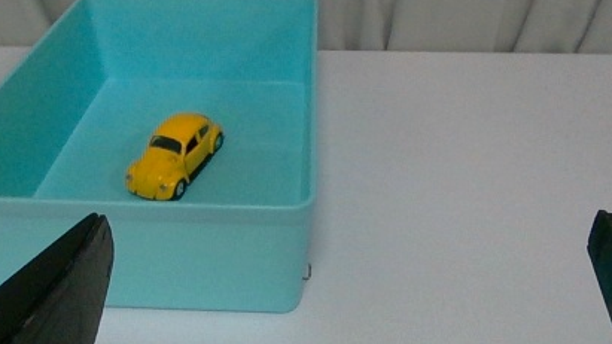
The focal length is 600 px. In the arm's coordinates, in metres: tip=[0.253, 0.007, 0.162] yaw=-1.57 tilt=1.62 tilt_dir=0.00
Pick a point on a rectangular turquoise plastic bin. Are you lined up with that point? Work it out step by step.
Rectangular turquoise plastic bin: pixel (42, 155)
Spot straight below the gripper: below the image
Offset right in the image ≈ -0.206 m
Offset up in the image ≈ 0.332 m
Image right, in the arm's axes = (cos(yaw), sin(yaw)) = (cos(-1.57), sin(-1.57)) = (0.001, -1.000)
Image up, in the arm's axes = (-sin(yaw), cos(yaw)) = (1.000, 0.001)
Move = offset right × image right + offset up × image up = -0.206 × (0.001, -1.000) + 0.332 × (1.000, 0.001) = (0.332, 0.206) m
New position = tip + move = (0.253, 0.007) + (0.332, 0.206) = (0.585, 0.213) m
Length of the move = √(0.332² + 0.206²) = 0.391 m
Lined up (within 0.02 m)? 0.391 ≥ 0.02, so no
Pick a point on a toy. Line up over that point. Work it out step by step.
Toy: pixel (188, 137)
Spot straight below the gripper: below the image
Offset right in the image ≈ -0.084 m
Offset up in the image ≈ 0.329 m
Image right, in the arm's axes = (cos(yaw), sin(yaw)) = (cos(-1.57), sin(-1.57)) = (0.001, -1.000)
Image up, in the arm's axes = (-sin(yaw), cos(yaw)) = (1.000, 0.001)
Move = offset right × image right + offset up × image up = -0.084 × (0.001, -1.000) + 0.329 × (1.000, 0.001) = (0.329, 0.084) m
New position = tip + move = (0.253, 0.007) + (0.329, 0.084) = (0.582, 0.091) m
Length of the move = √(0.329² + 0.084²) = 0.340 m
Lined up before the move (within 0.02 m)? 0.340 ≥ 0.02, so no
